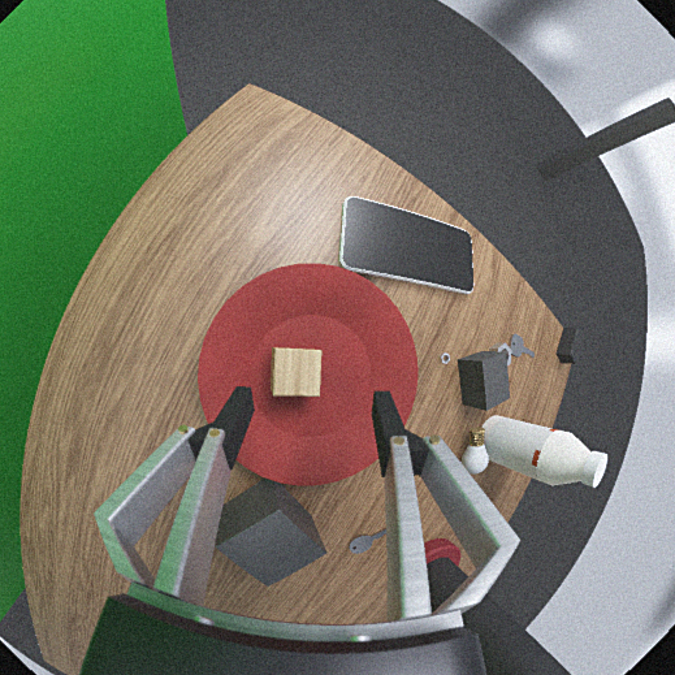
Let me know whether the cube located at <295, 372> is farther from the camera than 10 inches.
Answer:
no
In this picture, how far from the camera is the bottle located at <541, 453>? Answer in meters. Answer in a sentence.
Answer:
The bottle located at <541, 453> sits 0.192 meters from the camera.
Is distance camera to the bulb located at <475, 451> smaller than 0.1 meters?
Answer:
no
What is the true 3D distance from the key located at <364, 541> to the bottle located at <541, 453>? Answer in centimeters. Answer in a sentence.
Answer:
Taking depth into account, the key located at <364, 541> and the bottle located at <541, 453> are 18.9 centimeters apart.
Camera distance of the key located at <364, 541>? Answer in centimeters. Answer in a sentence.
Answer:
The distance between the lens and the key located at <364, 541> is 22.9 centimeters.
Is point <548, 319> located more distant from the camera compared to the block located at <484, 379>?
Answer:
yes
